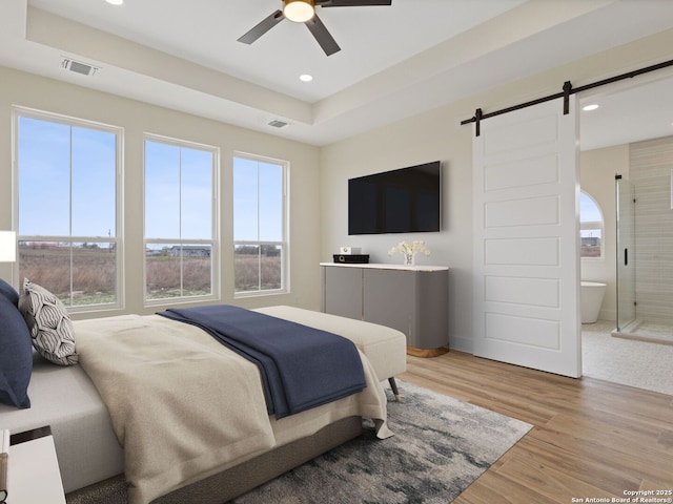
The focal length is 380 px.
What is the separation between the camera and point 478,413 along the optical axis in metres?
2.47

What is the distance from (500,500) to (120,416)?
61.4 inches

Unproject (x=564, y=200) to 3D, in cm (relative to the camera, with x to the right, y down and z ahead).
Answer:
(192, -44, 320)

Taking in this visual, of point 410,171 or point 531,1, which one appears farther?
point 410,171

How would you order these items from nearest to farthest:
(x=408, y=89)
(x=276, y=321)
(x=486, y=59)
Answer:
(x=276, y=321) → (x=486, y=59) → (x=408, y=89)

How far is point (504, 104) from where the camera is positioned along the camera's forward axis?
365 cm

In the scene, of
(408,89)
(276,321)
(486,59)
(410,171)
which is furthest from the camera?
(410,171)

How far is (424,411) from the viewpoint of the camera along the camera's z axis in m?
2.49

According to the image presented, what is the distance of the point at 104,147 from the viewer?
4.02m

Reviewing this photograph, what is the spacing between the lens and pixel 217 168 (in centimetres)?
482

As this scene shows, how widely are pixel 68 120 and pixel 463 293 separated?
172 inches

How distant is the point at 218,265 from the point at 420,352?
2.67 meters

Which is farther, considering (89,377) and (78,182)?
(78,182)

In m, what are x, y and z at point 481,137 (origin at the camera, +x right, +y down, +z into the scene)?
(1.45, -1.16, 3.81)

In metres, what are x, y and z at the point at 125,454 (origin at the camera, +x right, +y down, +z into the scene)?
(-0.70, 0.67, 1.26)

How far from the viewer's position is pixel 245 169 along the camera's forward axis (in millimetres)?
5164

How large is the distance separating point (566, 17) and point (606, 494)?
293cm

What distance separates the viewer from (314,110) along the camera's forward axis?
483 centimetres

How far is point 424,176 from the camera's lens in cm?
434

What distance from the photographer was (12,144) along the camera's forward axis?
3.47 m

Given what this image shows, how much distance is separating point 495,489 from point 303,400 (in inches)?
37.5

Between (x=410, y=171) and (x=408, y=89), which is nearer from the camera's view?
(x=408, y=89)

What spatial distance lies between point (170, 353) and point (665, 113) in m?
5.58
